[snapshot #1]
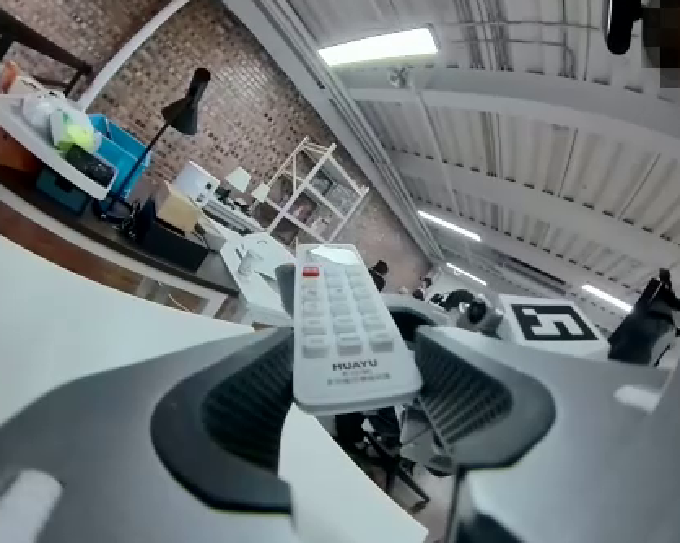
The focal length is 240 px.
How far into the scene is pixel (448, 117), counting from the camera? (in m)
roughly 2.18 m
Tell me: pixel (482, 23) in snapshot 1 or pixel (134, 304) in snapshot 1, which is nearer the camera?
pixel (134, 304) in snapshot 1
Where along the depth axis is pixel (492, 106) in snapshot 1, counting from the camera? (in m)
roughly 1.39 m
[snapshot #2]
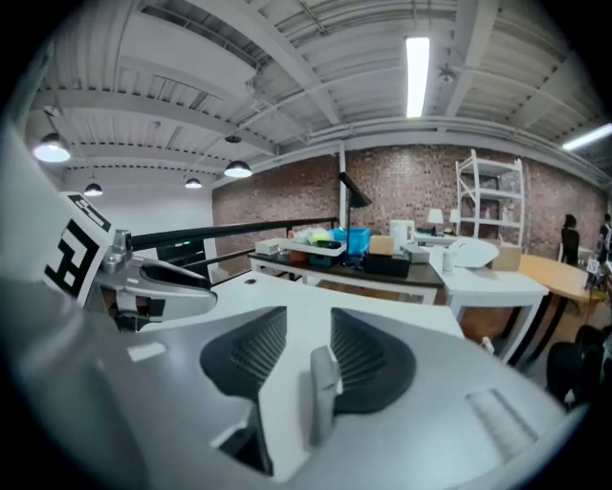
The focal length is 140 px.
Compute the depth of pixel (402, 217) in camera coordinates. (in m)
roughly 2.24 m
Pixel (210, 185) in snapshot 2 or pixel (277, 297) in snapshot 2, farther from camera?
pixel (210, 185) in snapshot 2
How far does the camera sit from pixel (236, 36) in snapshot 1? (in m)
roughly 1.64 m
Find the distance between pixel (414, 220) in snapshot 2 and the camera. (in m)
roughly 2.14 m
